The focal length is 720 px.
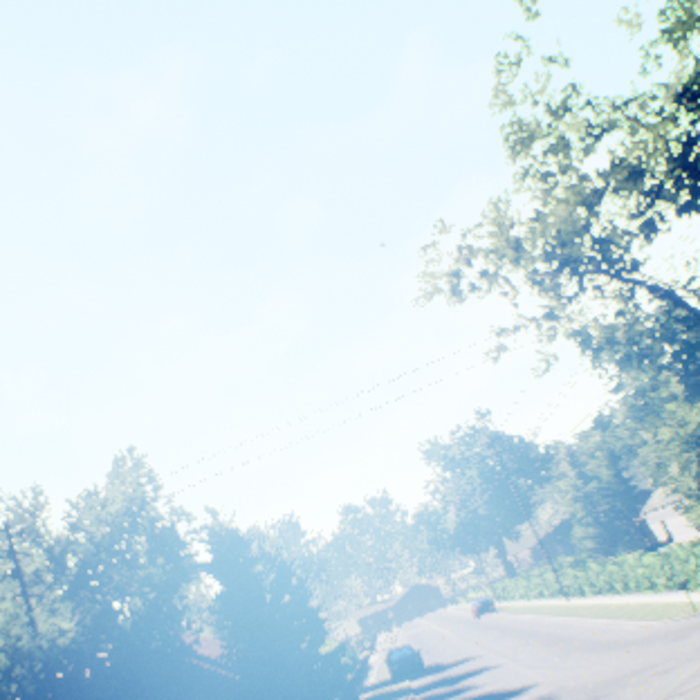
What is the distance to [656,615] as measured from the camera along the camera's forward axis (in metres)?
26.4

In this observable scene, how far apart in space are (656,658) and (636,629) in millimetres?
6798

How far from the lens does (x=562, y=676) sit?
866 inches

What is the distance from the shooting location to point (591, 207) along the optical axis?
3278 centimetres

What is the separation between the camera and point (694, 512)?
84.9 feet

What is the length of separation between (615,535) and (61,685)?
67.0m

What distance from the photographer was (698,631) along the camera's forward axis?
21.0 m

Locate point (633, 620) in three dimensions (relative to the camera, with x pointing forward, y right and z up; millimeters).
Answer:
(27397, 10664, -10521)

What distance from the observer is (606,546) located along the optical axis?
79282 millimetres

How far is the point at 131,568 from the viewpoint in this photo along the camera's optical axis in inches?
1082

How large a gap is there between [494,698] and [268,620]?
11.1m

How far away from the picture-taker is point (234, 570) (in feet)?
97.8

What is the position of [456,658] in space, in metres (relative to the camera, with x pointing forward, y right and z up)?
(38.92, 5.80, -17.48)

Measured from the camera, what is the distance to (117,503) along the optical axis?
29.4m

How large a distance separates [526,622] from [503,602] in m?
32.4

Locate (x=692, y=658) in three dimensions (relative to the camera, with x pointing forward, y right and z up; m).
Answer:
(17.98, 8.44, -7.85)
